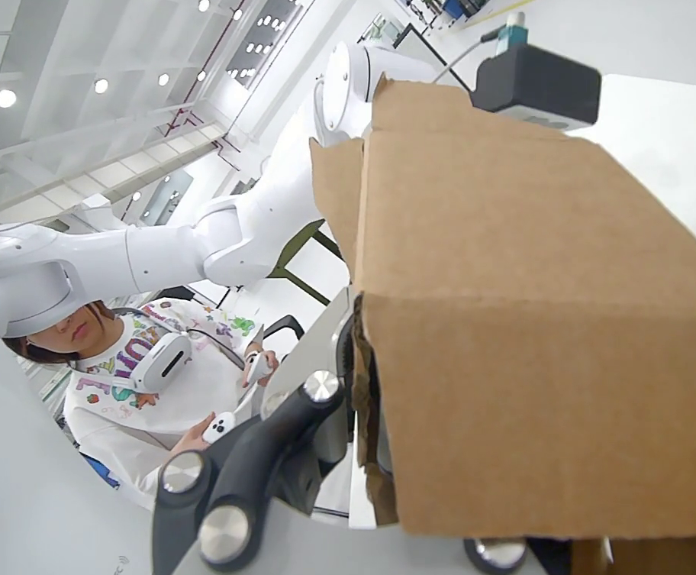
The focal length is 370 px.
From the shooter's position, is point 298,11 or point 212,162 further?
point 212,162

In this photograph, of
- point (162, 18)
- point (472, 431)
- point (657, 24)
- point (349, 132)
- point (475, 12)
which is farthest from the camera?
point (162, 18)

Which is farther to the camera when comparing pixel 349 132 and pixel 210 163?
pixel 210 163

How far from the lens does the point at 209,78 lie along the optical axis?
5.874 m

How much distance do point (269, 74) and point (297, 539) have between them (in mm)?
6373

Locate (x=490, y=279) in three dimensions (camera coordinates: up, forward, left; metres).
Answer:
(0.002, 0.070, -0.028)

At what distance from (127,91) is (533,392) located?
21.672ft

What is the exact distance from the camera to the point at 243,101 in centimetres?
586.6

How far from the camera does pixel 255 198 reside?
444 mm

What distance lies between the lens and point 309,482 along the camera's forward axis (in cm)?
8.2

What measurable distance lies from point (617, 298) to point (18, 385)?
0.510 m

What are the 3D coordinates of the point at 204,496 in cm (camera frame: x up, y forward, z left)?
(-3.8, 6.8, 2.6)

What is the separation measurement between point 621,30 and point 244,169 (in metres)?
5.439

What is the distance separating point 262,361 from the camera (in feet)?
2.997

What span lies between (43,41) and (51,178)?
1626 mm

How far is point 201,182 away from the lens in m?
5.959

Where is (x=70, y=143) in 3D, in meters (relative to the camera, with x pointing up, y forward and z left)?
(1.884, 4.858, 3.639)

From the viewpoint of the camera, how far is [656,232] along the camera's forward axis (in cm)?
8.0

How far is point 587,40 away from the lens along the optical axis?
1544 mm

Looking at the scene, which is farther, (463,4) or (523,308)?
(463,4)

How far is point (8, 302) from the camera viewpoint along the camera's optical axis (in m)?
0.452

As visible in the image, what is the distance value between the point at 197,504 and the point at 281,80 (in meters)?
6.247

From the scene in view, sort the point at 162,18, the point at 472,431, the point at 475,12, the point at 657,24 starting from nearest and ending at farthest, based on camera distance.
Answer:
the point at 472,431
the point at 657,24
the point at 475,12
the point at 162,18
